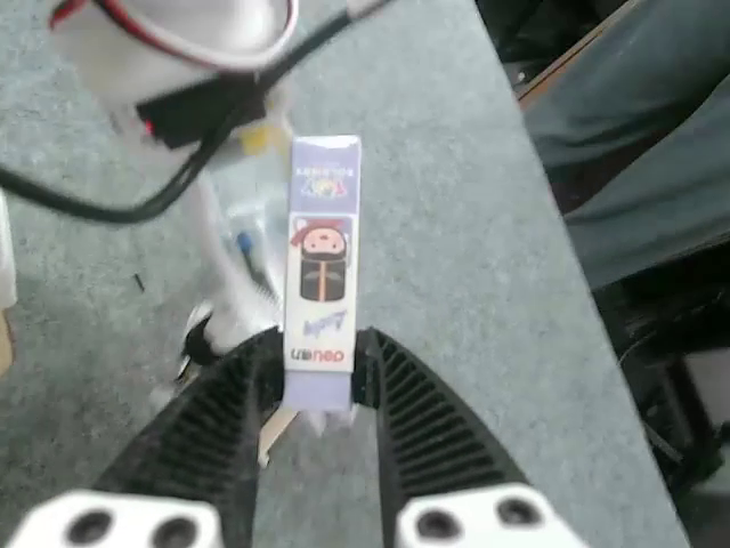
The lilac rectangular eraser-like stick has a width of 1.7 cm.
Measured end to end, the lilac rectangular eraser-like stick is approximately 6.7 cm.
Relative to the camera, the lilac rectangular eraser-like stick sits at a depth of 12.6 cm.
